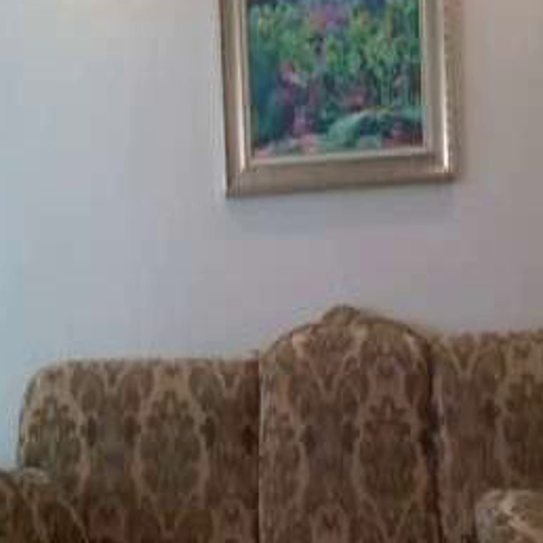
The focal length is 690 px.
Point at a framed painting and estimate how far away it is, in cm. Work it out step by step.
Location: (333, 24)
Endpoints: (223, 68), (448, 58)
Size in pixels = √((448 − 223)² + (68 − 58)²) = 225 px
True size ≈ 77.4 cm
Depth = focal length × true size ÷ size in pixels = 690 × 77.4 ÷ 225 = 237.4 cm
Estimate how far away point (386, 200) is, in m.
2.37
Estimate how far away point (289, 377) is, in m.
2.10
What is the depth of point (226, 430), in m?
2.08
